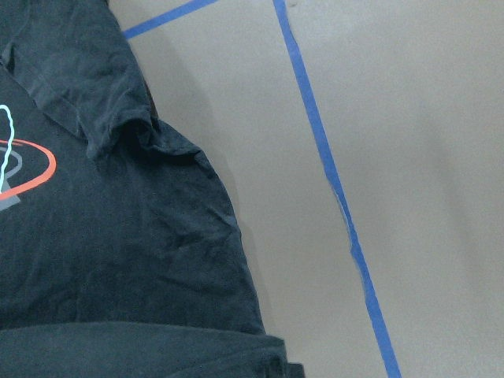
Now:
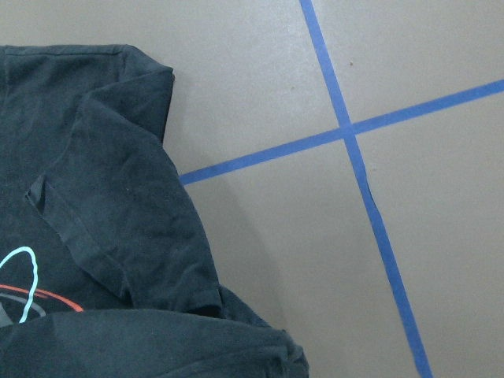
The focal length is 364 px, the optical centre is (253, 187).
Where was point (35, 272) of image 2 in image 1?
[11, 125]
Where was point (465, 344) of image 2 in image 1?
[369, 152]
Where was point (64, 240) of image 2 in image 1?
[30, 94]
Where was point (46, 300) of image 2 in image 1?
[22, 147]
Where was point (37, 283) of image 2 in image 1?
[14, 135]
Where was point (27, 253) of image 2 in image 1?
[4, 110]
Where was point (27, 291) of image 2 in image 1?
[6, 142]
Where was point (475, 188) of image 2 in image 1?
[385, 11]
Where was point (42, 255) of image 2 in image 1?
[16, 110]
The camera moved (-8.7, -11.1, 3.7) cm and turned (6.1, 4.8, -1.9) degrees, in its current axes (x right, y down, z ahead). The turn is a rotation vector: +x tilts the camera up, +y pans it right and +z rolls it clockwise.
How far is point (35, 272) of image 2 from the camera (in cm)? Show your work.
Match in image 1: (11, 125)
Lens distortion: small
With the camera's turn undone = (11, 125) rotated by (-6.1, -4.8, 1.9) degrees = (-30, 153)
Parallax in y = 153 − 272 = -119 px
Pixels from centre = 153 − 187 = -34 px
Depth = (focal length × move down − pixels from centre × move ahead) / parallax = (364 × (-11.1) − (-34) × 3.7) / (-119) = (-4040.4 − (-125.8)) / (-119) = -3914.6 / (-119) = 32.9 cm
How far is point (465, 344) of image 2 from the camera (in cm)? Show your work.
Match in image 1: (369, 152)
Lens distortion: small
With the camera's turn undone = (369, 152) rotated by (-6.1, -4.8, 1.9) degrees = (336, 194)
Parallax in y = 194 − 344 = -150 px
Pixels from centre = 194 − 187 = 7 px
Depth = (focal length × move down − pixels from centre × move ahead) / parallax = (364 × (-11.1) − 7 × 3.7) / (-150) = (-4040.4 − 25.9) / (-150) = -4066.3 / (-150) = 27.1 cm
